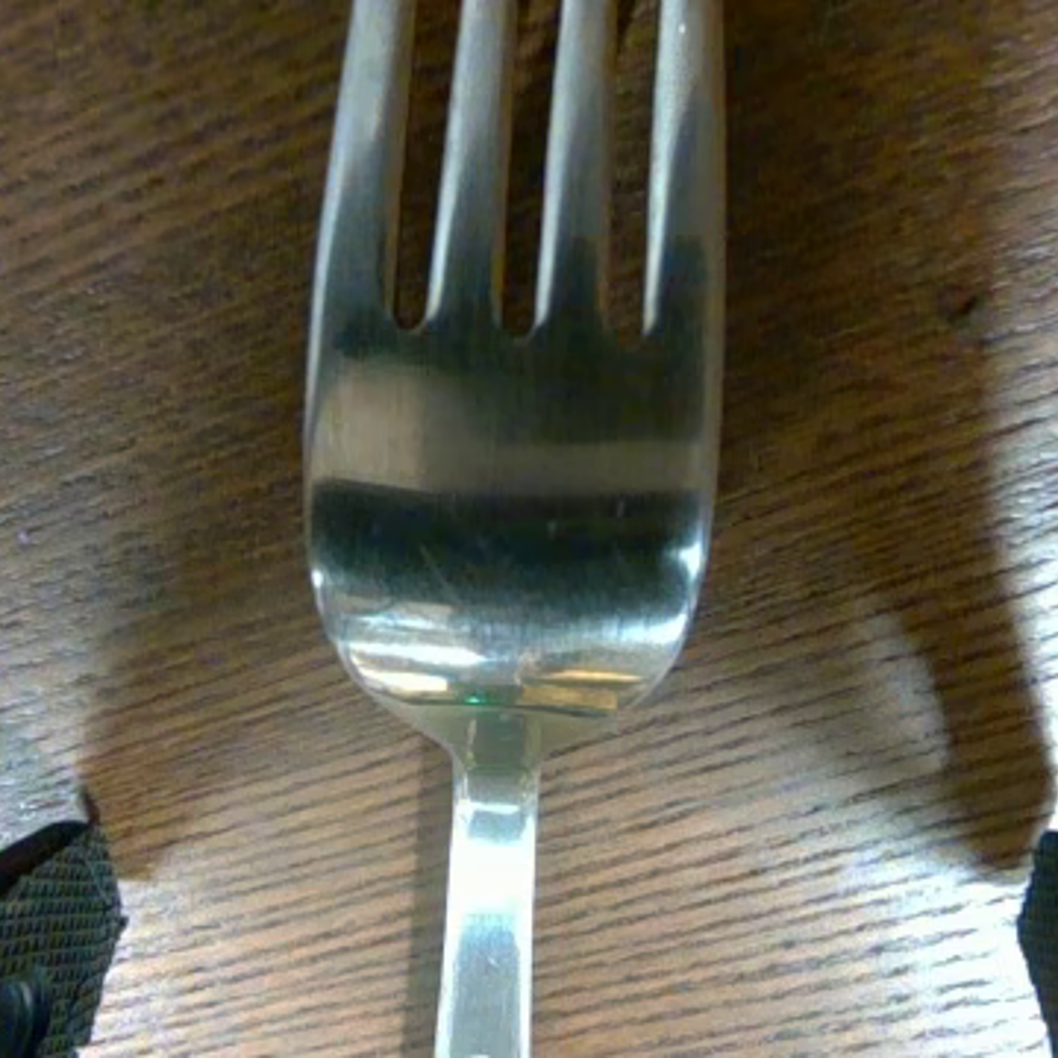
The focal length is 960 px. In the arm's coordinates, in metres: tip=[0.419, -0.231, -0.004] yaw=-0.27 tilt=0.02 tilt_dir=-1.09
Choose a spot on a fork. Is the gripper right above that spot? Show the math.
Fork: at (506, 451)
Where the gripper would land: (559, 858)
Gap right in the picture: about -0.003 m
Gap up in the picture: about 0.048 m
Picture right, in the arm's axes = (cos(yaw), sin(yaw)) = (cos(-0.27), sin(-0.27)) = (0.964, -0.267)
Picture up, in the arm's axes = (-sin(yaw), cos(yaw)) = (0.267, 0.964)
Move = gap right * picture right + gap up * picture up = -0.003 * (0.964, -0.267) + 0.048 * (0.267, 0.964) = (0.010, 0.047) m
Goal = tip + move = (0.419, -0.231) + (0.010, 0.047) = (0.429, -0.184) m
Distance to move = sqrt(0.010^2 + 0.047^2) = 0.048 m
Lined up (within 0.02 m)? 0.048 >= 0.02, so no
